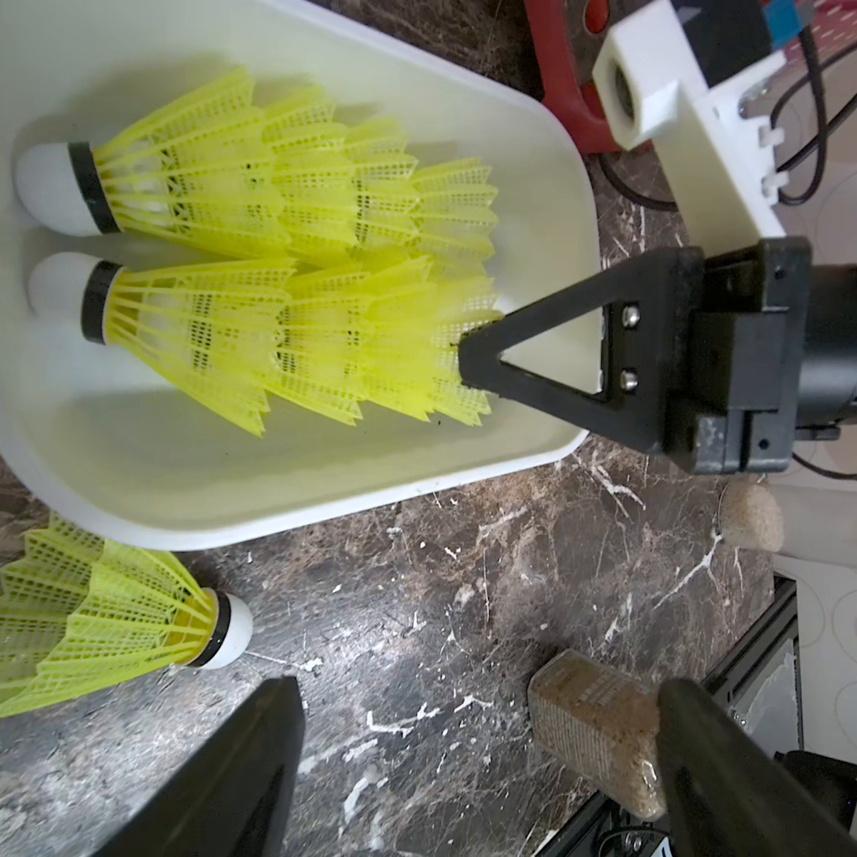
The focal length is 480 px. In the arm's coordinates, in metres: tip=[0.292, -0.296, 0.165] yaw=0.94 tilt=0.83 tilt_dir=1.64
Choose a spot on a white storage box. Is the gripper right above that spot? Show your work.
White storage box: at (38, 69)
Spot straight below the gripper: (255, 555)
Offset right in the picture ≈ -0.071 m
Offset up in the picture ≈ 0.152 m
Picture right, in the arm's axes = (cos(yaw), sin(yaw)) = (cos(0.94), sin(0.94)) = (0.590, 0.808)
Picture up, in the arm's axes = (-sin(yaw), cos(yaw)) = (-0.808, 0.590)
Move = offset right × picture right + offset up × picture up = -0.071 × (0.590, 0.808) + 0.152 × (-0.808, 0.590) = (-0.165, 0.032) m
Target = tip + move = (0.292, -0.296) + (-0.165, 0.032) = (0.127, -0.264) m
Length of the move = √((-0.165)² + 0.032²) = 0.168 m
Lined up (within 0.02 m)? 0.168 ≥ 0.02, so no
